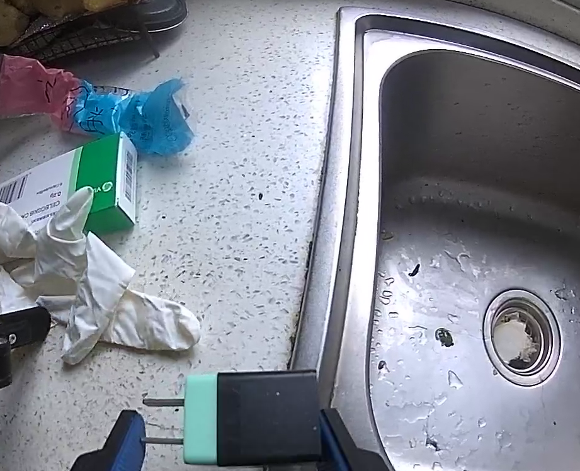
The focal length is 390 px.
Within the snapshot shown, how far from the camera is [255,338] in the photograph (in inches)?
6.66

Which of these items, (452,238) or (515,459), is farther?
(452,238)

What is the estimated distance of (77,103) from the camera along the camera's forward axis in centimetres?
24.0

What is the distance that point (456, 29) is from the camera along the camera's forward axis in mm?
288

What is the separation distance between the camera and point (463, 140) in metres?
0.366

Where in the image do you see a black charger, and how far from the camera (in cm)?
[259, 419], 9.2 cm

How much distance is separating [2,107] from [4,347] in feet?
0.726

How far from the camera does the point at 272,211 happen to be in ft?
0.667

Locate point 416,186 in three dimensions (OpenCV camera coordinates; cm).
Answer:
(14.7, -6.1, 43.0)

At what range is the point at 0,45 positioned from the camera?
251 millimetres

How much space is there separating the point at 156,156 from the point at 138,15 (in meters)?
0.145

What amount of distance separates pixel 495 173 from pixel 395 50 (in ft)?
0.641

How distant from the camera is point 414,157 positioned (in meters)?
0.397

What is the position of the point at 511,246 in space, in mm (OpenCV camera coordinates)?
(265, -1, 406)

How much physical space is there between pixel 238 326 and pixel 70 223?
99 mm

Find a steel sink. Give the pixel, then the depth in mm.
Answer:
(541, 192), 392 mm

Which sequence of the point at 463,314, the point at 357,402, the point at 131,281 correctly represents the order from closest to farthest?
the point at 357,402 → the point at 131,281 → the point at 463,314

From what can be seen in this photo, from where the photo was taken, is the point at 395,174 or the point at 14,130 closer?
the point at 14,130

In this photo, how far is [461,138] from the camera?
14.35 inches
